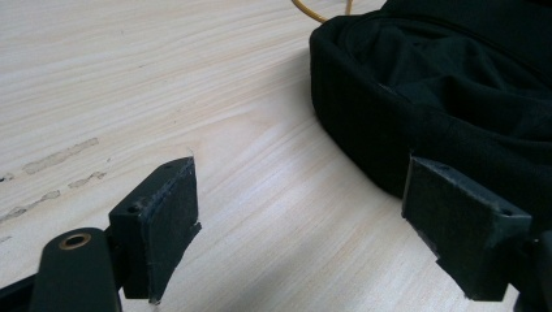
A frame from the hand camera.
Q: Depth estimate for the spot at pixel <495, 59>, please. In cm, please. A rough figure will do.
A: About 27 centimetres
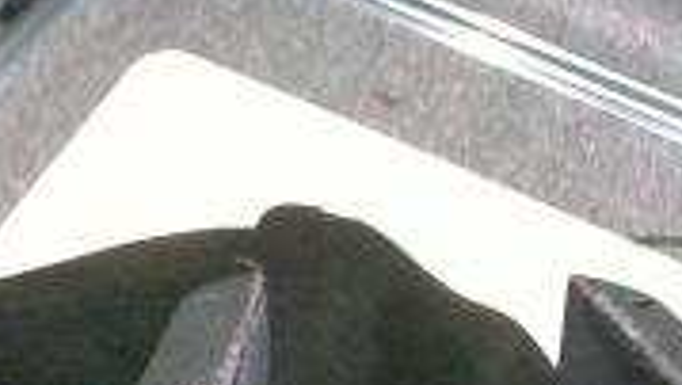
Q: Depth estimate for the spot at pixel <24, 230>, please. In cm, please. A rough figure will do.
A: About 43 centimetres
